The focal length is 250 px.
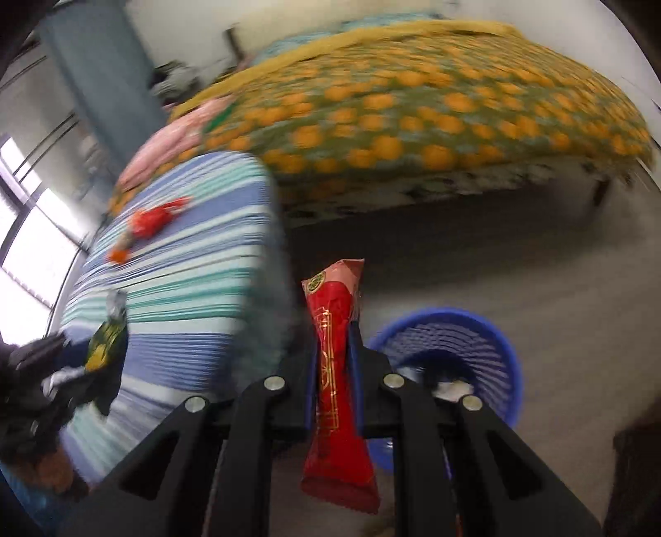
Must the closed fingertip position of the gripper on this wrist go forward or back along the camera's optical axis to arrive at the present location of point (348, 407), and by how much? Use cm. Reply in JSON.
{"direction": "back", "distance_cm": 4.1}

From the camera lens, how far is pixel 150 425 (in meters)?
0.158

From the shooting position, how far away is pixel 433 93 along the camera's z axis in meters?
0.358

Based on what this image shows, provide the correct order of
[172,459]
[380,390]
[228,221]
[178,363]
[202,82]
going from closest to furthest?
[172,459], [380,390], [178,363], [228,221], [202,82]

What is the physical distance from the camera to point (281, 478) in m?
0.492

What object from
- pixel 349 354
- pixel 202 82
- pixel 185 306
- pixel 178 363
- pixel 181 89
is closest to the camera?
pixel 349 354

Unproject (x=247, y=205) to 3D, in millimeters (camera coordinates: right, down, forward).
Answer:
(-97, -81, 279)

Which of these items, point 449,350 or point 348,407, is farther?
point 449,350

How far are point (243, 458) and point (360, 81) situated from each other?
55.3 centimetres

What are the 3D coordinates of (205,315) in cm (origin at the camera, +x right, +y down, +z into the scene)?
(-11.2, 3.7, 20.8)

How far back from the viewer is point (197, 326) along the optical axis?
0.668ft

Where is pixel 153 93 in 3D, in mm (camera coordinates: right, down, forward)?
(-1505, -1534, 1349)

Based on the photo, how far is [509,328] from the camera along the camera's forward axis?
507 millimetres

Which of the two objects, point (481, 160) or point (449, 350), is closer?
point (481, 160)

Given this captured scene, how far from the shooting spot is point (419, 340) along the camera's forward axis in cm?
43.0

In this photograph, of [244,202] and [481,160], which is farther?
[481,160]

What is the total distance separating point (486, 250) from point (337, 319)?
27.05 inches

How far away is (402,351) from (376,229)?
44.2 centimetres

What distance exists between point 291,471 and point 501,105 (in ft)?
3.089

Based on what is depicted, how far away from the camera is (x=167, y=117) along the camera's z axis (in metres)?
1.455

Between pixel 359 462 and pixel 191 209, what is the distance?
14.68 inches

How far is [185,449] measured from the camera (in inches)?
1.77

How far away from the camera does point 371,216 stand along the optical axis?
81.8 cm

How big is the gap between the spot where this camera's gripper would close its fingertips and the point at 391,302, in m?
0.544

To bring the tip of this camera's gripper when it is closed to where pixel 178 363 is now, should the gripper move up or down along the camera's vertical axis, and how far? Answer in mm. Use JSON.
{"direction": "down", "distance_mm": 43}

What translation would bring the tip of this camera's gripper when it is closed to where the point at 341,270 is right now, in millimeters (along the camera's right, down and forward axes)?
(4, -38, -6)

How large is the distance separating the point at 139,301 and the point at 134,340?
0.057 meters
